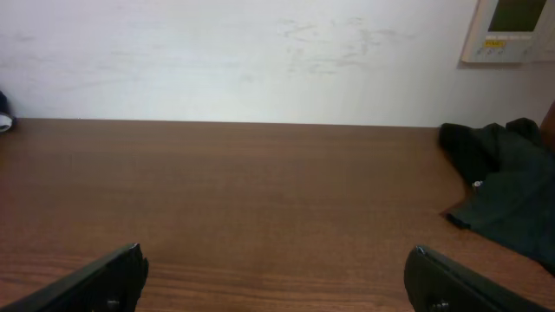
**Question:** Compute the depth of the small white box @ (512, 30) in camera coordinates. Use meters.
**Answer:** 0.513 m

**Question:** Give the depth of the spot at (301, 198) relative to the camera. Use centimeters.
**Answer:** 39.7 cm

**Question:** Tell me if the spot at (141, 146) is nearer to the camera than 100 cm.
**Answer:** yep

